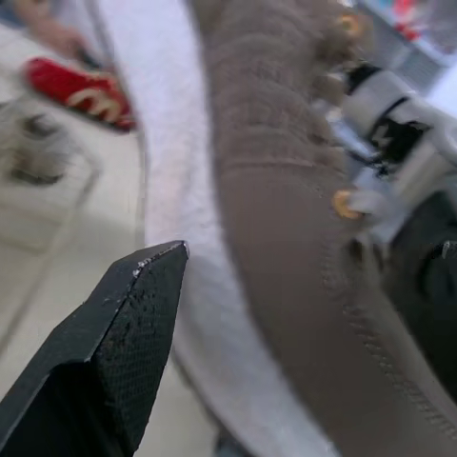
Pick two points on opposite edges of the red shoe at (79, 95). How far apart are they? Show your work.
Actual size ≈ 5.9 cm
Edges: (74, 110), (88, 73)
Size in pixels = √((88 - 74)² + (110 - 73)²) = 40 px
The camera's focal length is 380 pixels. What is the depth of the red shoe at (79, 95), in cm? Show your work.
Distance from the camera = focal length × actual size / size in pixels = 380 × 5.9 / 40 = 56.0 cm
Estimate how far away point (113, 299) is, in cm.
6.5
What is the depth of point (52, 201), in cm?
40.4
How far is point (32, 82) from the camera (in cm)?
53.4
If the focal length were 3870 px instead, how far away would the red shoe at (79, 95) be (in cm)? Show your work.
Distance from the camera = focal length × actual size / size in pixels = 3870 × 5.9 / 40 = 570.8 cm
